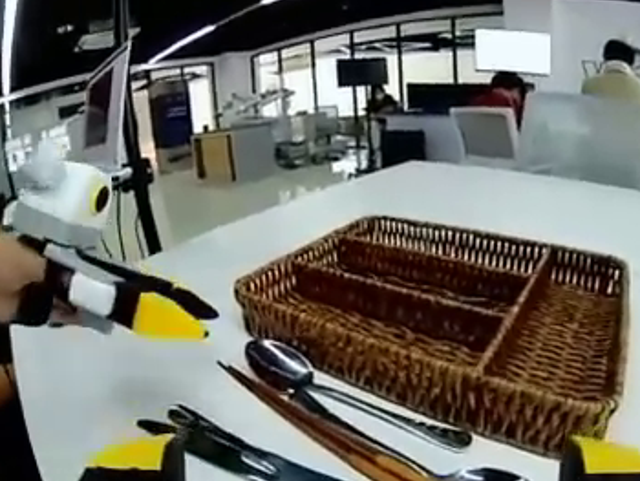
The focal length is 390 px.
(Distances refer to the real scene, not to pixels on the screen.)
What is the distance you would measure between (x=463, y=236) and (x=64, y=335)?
1.771 feet

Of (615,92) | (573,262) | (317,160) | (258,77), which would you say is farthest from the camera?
(258,77)

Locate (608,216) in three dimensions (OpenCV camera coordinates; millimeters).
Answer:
(581, -62, 631)

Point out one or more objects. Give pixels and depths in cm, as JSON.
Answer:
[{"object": "chopsticks", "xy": [331, 443], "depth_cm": 23.9}]

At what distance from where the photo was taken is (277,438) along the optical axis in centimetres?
25.4

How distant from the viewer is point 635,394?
22.1 centimetres

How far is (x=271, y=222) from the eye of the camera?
753 mm

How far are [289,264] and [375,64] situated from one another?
4000 millimetres

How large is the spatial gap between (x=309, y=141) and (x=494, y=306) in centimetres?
511.9

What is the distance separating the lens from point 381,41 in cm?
517.9

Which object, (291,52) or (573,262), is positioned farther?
(291,52)

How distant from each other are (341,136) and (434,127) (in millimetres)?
1751

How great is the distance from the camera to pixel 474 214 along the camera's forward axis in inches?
26.27

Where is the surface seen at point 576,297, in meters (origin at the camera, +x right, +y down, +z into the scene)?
(0.281, 0.058, 0.355)

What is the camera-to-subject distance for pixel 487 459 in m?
0.206

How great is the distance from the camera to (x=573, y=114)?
0.978m

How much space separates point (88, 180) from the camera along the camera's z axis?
0.251m

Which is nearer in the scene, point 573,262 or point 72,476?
point 72,476
